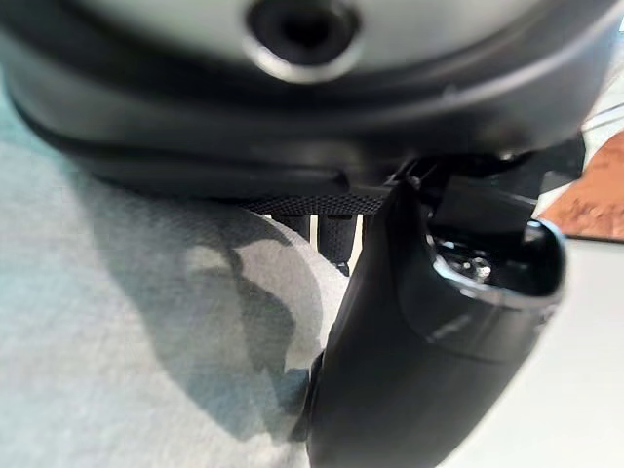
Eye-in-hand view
How far back is the spot at (269, 293) relative to the spot at (94, 433), as seen by the camera?
A) 66 mm
B) 35 mm
Answer: B) 35 mm
How far back from the lens is the spot at (29, 383)?
A) 56 mm
B) 99 mm
Answer: A) 56 mm
Distance, the spot at (269, 293) to the spot at (448, 424)?
A) 61 mm
B) 280 mm
C) 102 mm
D) 169 mm
Answer: A) 61 mm
depth of the spot at (201, 148)
A) 61 mm
B) 172 mm
C) 102 mm
D) 36 mm
Answer: A) 61 mm
What distance is there between the spot at (201, 148) and the spot at (94, 433)?
A) 40 mm
B) 162 mm
C) 101 mm
D) 63 mm
Answer: D) 63 mm
What depth would a depth sensor at the camera report for the spot at (244, 437)?
A) 364 mm
B) 83 mm
C) 174 mm
D) 40 mm
Answer: B) 83 mm
